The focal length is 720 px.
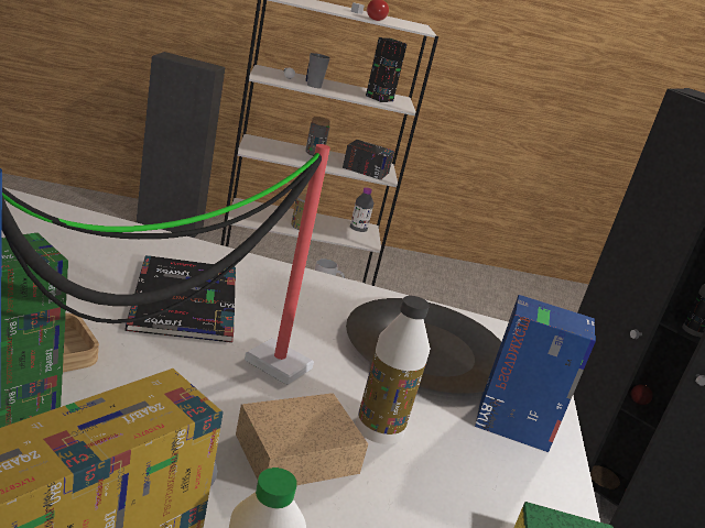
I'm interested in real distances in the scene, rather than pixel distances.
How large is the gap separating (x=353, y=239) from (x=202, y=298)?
4.941 ft

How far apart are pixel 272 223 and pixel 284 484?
316 mm

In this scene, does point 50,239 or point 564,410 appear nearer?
point 564,410

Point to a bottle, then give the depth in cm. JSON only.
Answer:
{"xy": [394, 374], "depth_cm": 80.6}

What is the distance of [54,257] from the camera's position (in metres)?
0.628

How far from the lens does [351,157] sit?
2.394 m

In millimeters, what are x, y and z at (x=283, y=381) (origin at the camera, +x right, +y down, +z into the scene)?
(-86, 147, 909)

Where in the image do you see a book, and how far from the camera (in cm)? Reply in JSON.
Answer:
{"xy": [195, 314], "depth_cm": 99.5}

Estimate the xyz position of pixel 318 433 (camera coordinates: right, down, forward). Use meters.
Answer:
(-0.036, 0.181, 0.770)

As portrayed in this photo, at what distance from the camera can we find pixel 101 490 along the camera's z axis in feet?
1.502

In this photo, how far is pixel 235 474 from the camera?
751 mm

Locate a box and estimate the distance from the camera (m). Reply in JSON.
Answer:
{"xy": [535, 372], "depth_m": 0.865}

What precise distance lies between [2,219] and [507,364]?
1.932 ft

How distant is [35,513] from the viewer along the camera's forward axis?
1.392 feet

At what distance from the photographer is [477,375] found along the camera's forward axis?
1.009 m

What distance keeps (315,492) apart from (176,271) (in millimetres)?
466

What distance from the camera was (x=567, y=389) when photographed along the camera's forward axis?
862mm

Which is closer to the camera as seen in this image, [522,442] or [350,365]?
[522,442]

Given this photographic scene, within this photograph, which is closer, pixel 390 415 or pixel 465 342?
pixel 390 415

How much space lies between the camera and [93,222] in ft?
3.934
